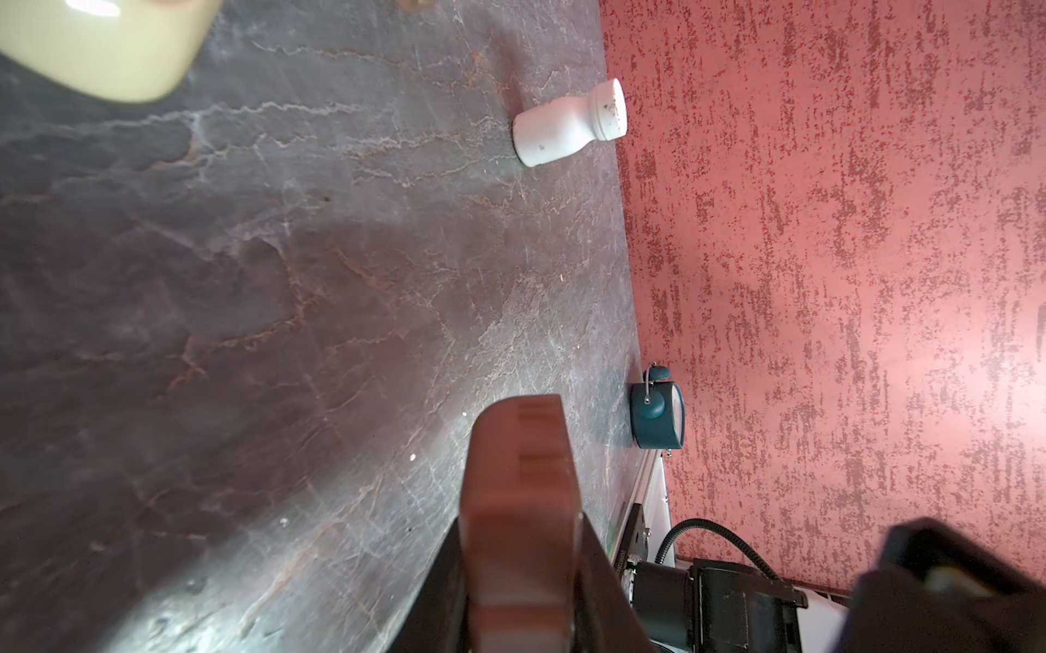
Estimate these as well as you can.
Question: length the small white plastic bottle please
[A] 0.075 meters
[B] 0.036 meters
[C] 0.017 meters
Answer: [A] 0.075 meters

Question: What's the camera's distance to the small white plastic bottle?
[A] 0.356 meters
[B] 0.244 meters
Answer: [B] 0.244 meters

